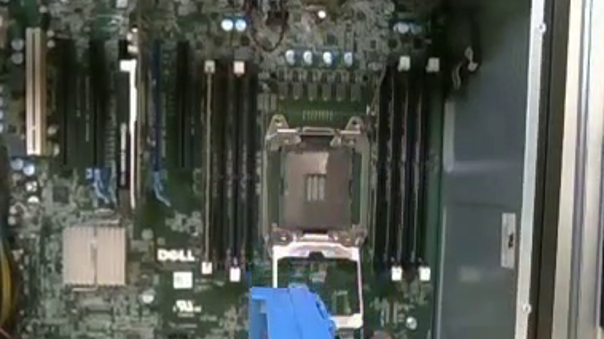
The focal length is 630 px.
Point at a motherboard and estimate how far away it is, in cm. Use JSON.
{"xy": [214, 137], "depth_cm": 45.7}
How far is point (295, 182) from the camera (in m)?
0.464
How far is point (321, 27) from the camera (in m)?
0.455
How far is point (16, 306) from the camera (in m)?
0.410
